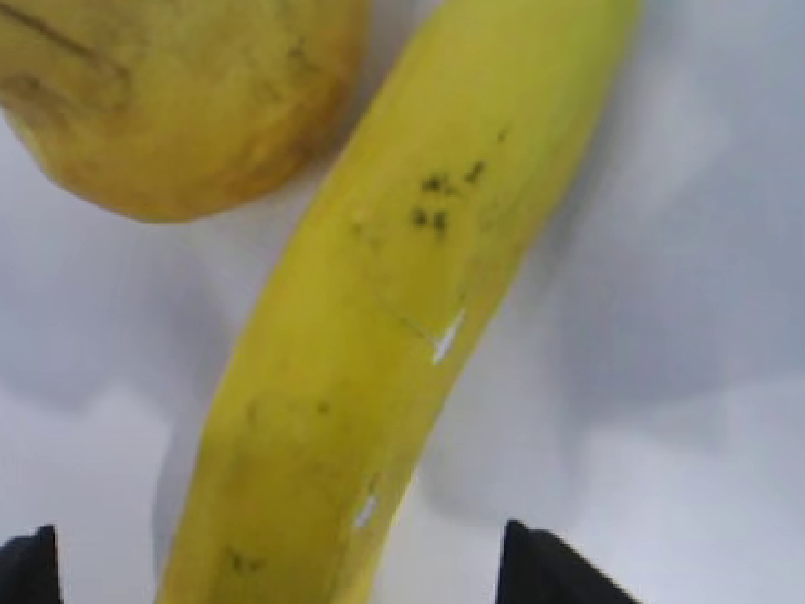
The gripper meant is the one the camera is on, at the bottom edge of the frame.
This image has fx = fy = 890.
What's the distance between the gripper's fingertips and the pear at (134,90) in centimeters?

~7 cm.

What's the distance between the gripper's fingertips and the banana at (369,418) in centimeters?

~3 cm.

